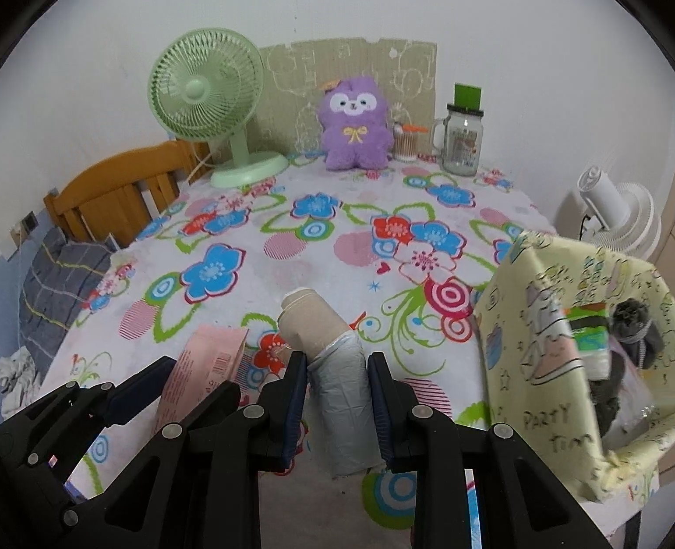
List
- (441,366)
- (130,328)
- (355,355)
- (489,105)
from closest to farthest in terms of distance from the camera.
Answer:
(355,355) < (441,366) < (130,328) < (489,105)

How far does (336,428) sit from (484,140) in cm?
67.9

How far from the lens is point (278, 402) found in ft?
0.264

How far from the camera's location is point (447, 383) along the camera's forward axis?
17.4cm

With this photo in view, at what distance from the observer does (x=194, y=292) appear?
26.3cm

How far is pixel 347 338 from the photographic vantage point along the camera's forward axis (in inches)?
4.49

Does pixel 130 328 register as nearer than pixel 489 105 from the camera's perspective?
Yes

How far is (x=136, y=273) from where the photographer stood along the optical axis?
298mm

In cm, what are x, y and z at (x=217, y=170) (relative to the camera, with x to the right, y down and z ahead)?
(-25.6, -22.8, 51.3)

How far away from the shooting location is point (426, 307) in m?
0.229

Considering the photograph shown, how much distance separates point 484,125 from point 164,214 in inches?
28.30

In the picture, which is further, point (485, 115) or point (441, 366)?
point (485, 115)

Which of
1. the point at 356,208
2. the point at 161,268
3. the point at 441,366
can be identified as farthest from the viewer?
the point at 356,208

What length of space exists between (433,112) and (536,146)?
0.294 meters

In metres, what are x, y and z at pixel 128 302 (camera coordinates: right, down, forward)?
(-0.258, 0.029, 0.258)

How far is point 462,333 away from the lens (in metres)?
0.206

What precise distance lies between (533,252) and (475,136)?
0.398m

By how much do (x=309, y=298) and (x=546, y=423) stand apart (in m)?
0.132

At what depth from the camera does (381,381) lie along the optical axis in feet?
0.304

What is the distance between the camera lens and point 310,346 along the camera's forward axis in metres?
0.114

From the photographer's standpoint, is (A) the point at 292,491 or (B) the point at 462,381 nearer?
(A) the point at 292,491

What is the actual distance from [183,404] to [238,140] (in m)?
0.507

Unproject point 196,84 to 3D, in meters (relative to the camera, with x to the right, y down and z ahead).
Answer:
(-0.215, -0.298, 0.298)
